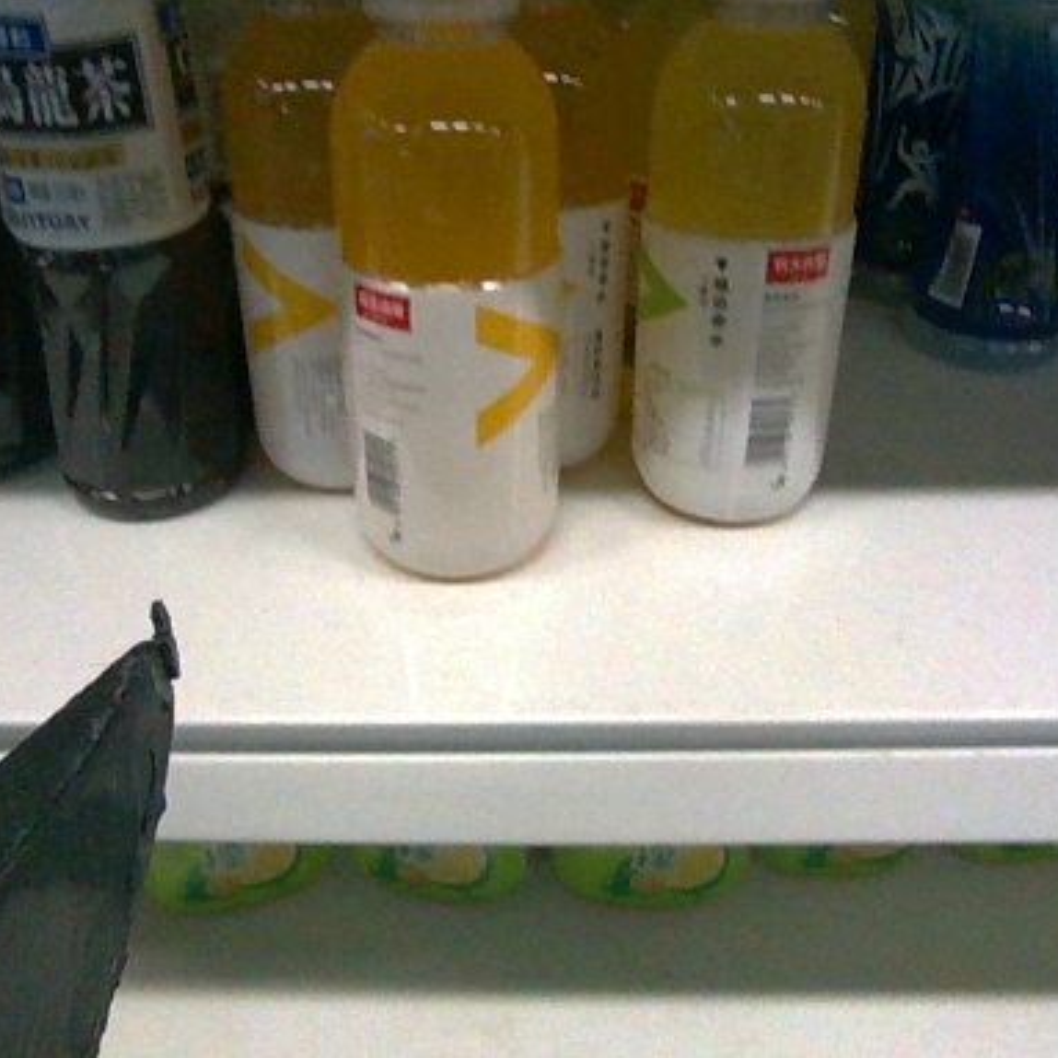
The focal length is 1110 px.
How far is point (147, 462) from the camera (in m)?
0.36
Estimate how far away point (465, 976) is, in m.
0.49
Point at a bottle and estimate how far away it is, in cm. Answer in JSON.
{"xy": [446, 131], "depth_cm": 28.0}
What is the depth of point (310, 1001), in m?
0.48
